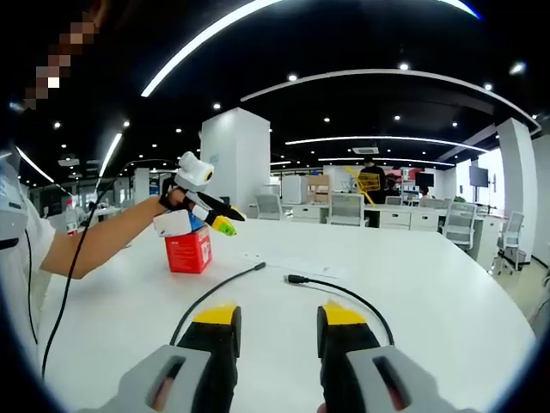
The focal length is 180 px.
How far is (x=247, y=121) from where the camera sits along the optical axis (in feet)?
10.293

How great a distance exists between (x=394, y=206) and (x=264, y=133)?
9.331 feet

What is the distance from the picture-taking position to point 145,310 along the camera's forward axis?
0.221 metres

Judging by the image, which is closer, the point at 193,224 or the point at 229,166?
the point at 193,224

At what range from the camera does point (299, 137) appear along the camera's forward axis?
4964 mm

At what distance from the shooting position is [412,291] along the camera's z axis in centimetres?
26.0

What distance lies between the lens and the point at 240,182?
3067mm

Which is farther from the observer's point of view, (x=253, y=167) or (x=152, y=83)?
(x=253, y=167)

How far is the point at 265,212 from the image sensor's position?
9.076ft

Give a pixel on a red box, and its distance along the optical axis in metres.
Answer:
[189, 251], 0.380 metres

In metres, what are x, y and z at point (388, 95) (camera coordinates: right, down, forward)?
(2.113, -2.275, 2.369)

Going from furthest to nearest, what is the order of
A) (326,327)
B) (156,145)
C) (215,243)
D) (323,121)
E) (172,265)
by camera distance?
(156,145) > (323,121) > (215,243) > (172,265) > (326,327)

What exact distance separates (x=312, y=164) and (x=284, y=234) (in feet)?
15.969

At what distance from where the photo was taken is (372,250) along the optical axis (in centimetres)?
51.9

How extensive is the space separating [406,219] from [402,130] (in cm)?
345.7

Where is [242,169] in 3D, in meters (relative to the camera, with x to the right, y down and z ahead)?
(-0.598, -0.840, 3.096)

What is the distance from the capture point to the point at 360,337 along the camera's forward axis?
0.212 ft

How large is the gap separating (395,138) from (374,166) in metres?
2.876
